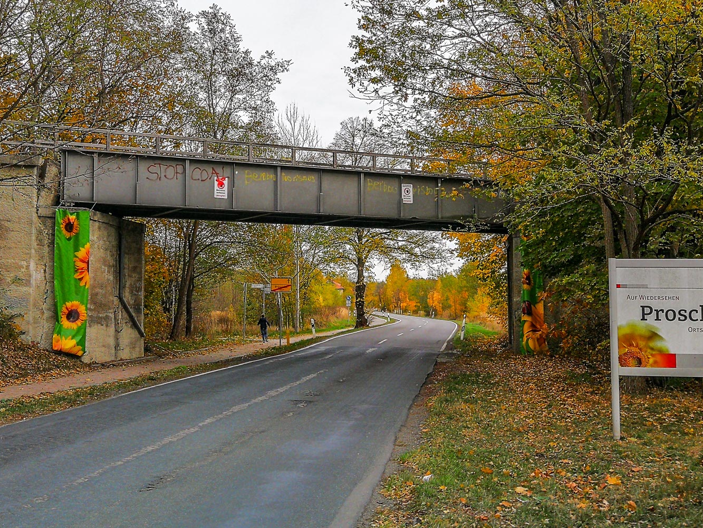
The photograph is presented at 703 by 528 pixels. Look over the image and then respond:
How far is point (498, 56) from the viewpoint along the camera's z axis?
11.1m

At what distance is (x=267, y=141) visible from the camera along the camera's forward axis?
31436 mm

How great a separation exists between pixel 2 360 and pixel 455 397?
1205cm

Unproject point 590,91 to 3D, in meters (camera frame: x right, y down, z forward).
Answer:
(4.74, -3.42, 11.97)

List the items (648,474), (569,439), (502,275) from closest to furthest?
(648,474), (569,439), (502,275)

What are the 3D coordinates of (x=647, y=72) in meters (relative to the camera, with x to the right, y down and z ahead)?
(4.83, -3.13, 9.84)

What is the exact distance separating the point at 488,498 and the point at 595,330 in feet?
41.5

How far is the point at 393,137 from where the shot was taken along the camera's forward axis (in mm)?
13874

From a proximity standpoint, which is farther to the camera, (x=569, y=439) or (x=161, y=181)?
(x=161, y=181)

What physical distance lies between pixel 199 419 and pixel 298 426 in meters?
1.79

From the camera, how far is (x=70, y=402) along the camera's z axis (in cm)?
1238

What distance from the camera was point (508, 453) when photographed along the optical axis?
24.9 feet

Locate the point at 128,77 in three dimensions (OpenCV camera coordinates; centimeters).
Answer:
(-910, -760, 2486)

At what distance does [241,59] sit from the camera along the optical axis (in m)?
31.0

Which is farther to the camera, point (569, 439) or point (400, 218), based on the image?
point (400, 218)

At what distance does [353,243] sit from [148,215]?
62.6ft

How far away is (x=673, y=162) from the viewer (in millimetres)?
8447

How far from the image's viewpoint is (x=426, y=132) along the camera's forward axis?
44.9ft

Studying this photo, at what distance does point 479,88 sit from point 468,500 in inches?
441

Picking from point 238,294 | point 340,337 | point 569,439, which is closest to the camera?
point 569,439

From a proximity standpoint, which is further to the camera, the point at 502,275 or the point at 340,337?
the point at 340,337

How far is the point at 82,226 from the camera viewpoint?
19.6m

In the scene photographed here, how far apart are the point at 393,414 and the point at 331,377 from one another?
5394 mm
